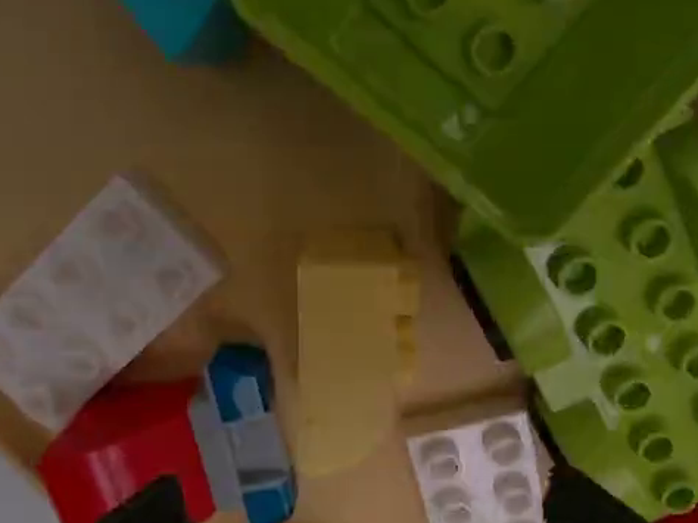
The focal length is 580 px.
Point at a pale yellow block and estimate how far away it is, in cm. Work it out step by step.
Location: (345, 357)
Endpoints: (356, 465), (358, 231)
Size in the image = √((358 − 356)² + (465 − 231)²) = 234 px
Actual size ≈ 5.2 cm
Depth = focal length × actual size ÷ size in the image = 580 × 5.2 ÷ 234 = 12.9 cm
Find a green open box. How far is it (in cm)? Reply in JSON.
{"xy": [488, 69], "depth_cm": 10.8}
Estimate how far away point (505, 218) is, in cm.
9.5
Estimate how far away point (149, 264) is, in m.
0.13
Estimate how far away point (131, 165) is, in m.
0.13
